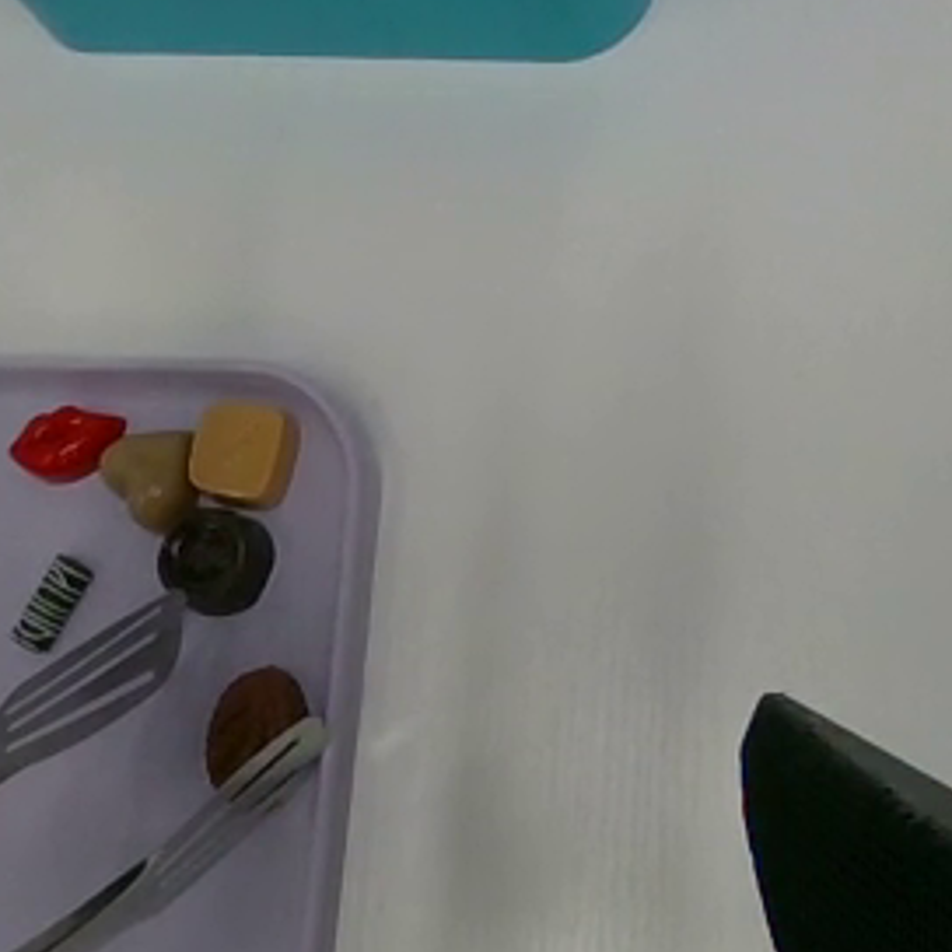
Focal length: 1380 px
<question>If I push the tan cube near (x=246, y=439) from its right side, will it move toward the centre or away from the centre of the photo?</question>
<answer>away from the centre</answer>
<question>To tow the tan cube near (x=246, y=439) further from the centre of the photo, which side of it should the rope be tied to, left or right?</question>
<answer>left</answer>
